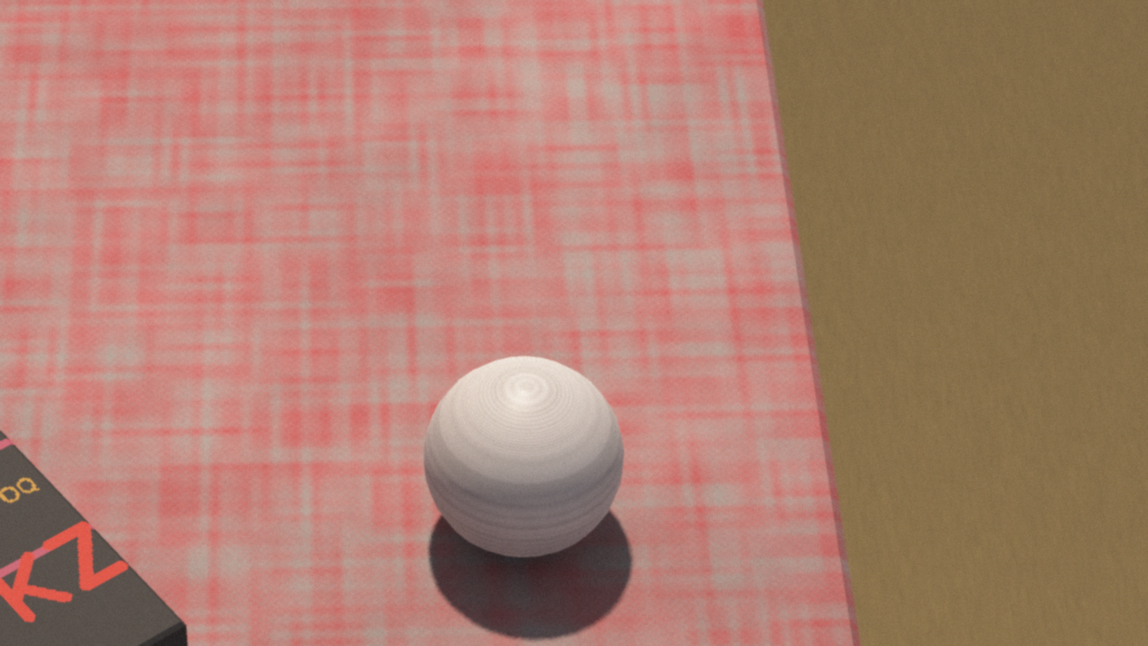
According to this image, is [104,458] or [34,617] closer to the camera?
[34,617]

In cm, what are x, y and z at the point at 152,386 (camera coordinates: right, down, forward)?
(-9.5, 1.4, 78.6)

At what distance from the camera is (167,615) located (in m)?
0.632

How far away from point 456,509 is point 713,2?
207 mm

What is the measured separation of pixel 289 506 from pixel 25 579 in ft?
0.427

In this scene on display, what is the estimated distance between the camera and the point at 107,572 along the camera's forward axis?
0.639 meters

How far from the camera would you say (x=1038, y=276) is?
1.727 m

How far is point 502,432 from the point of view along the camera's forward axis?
2.377ft

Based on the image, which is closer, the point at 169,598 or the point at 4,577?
the point at 4,577

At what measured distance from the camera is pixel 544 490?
725 millimetres

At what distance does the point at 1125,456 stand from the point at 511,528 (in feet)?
3.127

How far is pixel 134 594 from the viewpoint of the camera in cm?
63.5

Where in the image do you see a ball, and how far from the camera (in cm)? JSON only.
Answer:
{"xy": [523, 457], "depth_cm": 72.3}

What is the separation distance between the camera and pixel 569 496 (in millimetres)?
727

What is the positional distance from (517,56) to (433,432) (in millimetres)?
163

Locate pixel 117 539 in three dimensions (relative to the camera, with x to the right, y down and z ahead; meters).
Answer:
(-0.098, 0.047, 0.753)

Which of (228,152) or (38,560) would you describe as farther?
(228,152)

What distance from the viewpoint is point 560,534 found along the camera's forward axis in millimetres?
733
